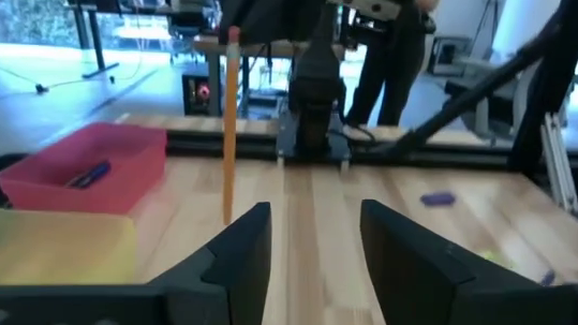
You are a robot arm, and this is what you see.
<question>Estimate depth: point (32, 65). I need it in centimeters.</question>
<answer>~370.6 centimeters.</answer>
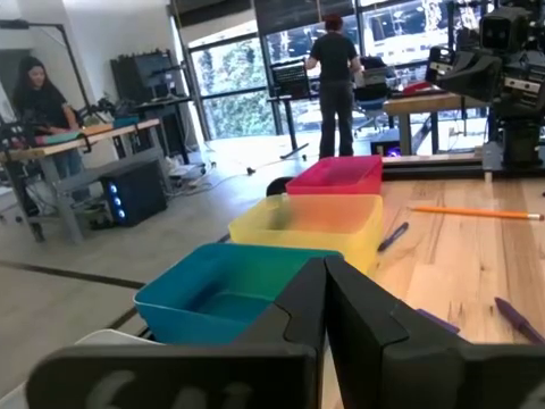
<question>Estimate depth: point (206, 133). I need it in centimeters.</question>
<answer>~511.0 centimeters.</answer>
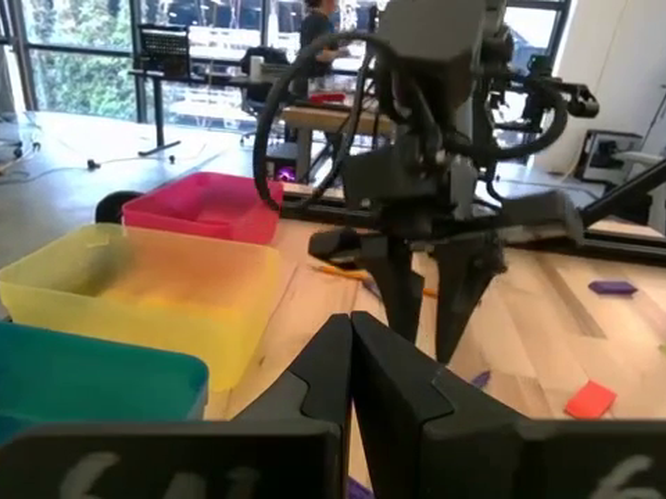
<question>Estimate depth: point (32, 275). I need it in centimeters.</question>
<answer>~33.0 centimeters.</answer>
